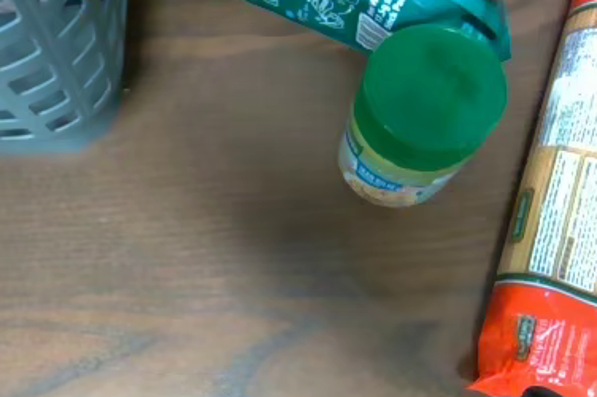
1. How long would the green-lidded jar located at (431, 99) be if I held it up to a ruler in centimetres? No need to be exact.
9cm.
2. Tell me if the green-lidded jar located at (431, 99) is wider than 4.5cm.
Yes.
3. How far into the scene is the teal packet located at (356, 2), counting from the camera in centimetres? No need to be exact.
28cm.
